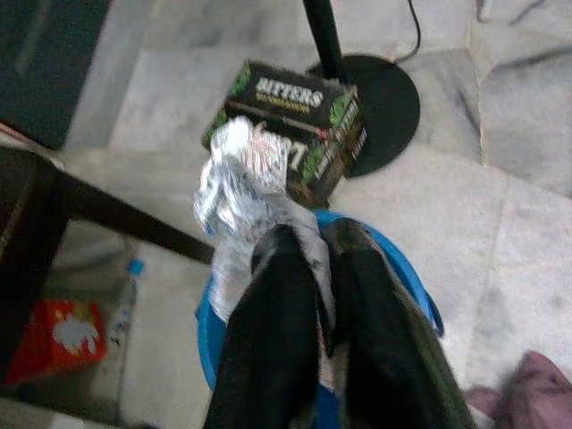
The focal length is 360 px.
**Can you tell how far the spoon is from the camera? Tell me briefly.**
This photo doesn't show any spoon.

**What's the depth of the crumpled silvery wrapper in this frame? Use a full sentence.**
The scene depth at the crumpled silvery wrapper is 11.3 cm.

